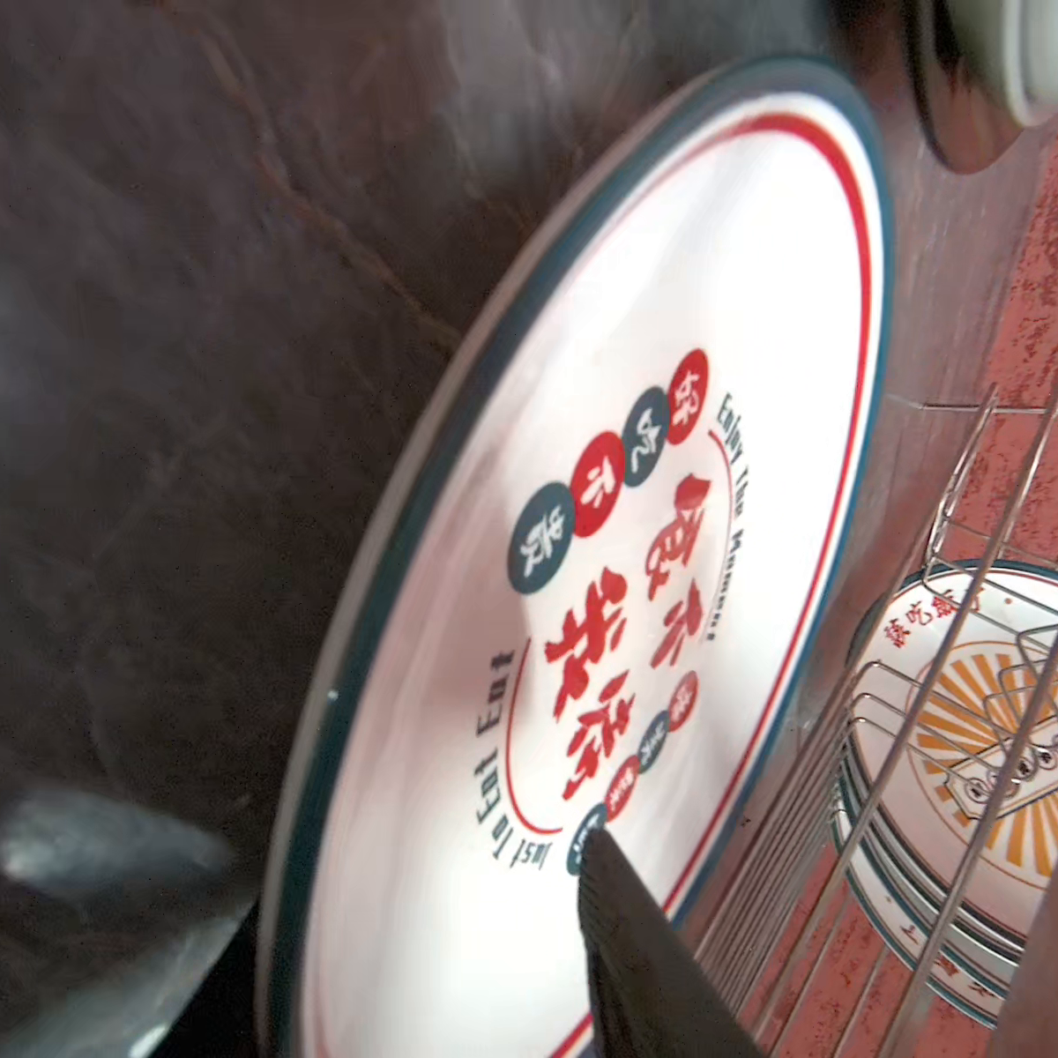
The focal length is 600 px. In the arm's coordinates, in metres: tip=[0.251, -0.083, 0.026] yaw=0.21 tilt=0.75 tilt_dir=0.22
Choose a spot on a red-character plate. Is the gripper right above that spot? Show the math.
Red-character plate: pixel (569, 637)
Going straight down, the gripper lands at: (417, 837)
Error right in the picture: about 0.043 m
Error up in the picture: about 0.015 m
Picture right, in the arm's axes = (cos(yaw), sin(yaw)) = (cos(0.21), sin(0.21)) = (0.978, 0.208)
Picture up, in the arm's axes = (-sin(yaw), cos(yaw)) = (-0.208, 0.978)
Move = error right * picture right + error up * picture up = 0.043 * (0.978, 0.208) + 0.015 * (-0.208, 0.978) = (0.039, 0.024) m
Target = tip + move = (0.251, -0.083) + (0.039, 0.024) = (0.290, -0.059) m
Distance to move = sqrt(0.039^2 + 0.024^2) = 0.046 m
Lined up (within 0.02 m)? 0.046 >= 0.02, so no
